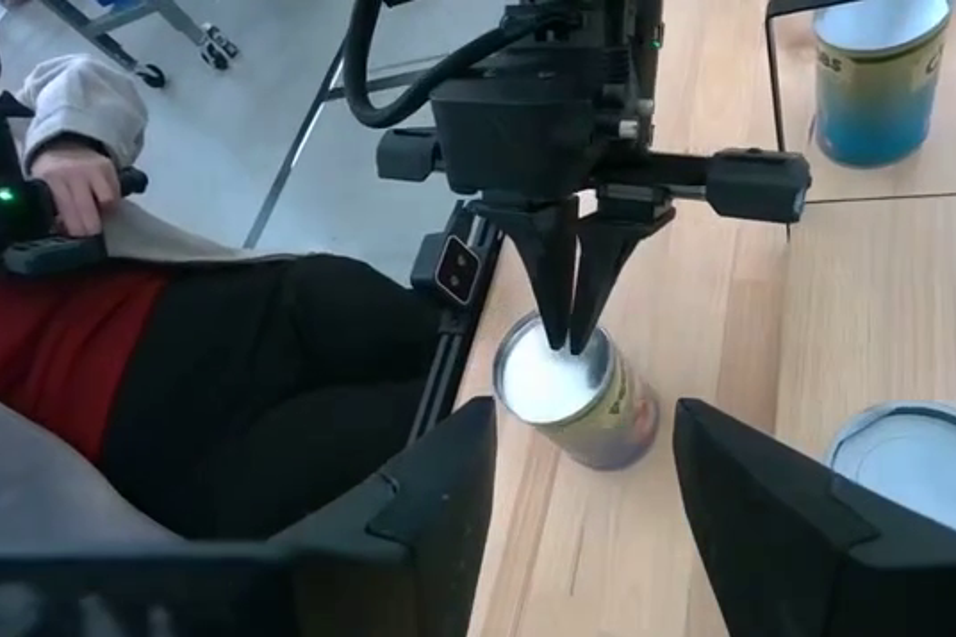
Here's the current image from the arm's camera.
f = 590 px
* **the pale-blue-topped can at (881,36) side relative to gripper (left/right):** Right
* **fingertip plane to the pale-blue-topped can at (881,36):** 24.6cm
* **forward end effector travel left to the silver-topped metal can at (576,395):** 15.8cm
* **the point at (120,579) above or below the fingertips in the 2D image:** Below
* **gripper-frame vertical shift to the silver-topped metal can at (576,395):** Down by 7.9cm
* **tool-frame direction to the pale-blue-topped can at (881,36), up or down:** Up
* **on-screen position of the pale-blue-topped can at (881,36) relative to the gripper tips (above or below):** Above
